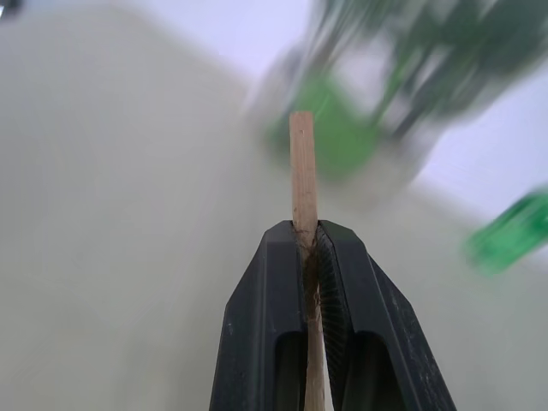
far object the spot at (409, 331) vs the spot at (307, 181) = spot at (307, 181)
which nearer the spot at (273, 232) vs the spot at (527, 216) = spot at (273, 232)
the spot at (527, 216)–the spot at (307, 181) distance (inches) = 18.1
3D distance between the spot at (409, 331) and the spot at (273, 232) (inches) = 1.5
